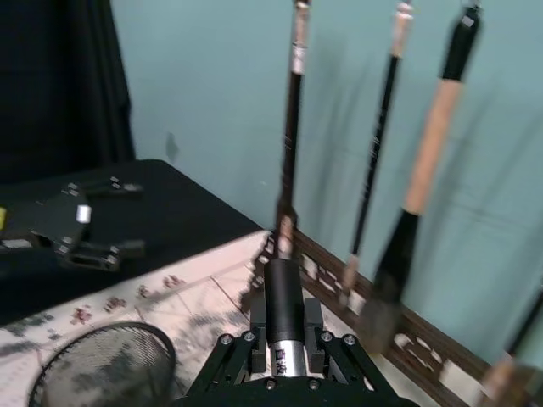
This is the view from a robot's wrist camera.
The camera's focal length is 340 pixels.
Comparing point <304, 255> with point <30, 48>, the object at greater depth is point <30, 48>.
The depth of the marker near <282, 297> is 16.3 cm.
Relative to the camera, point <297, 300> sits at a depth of 16.3 cm.
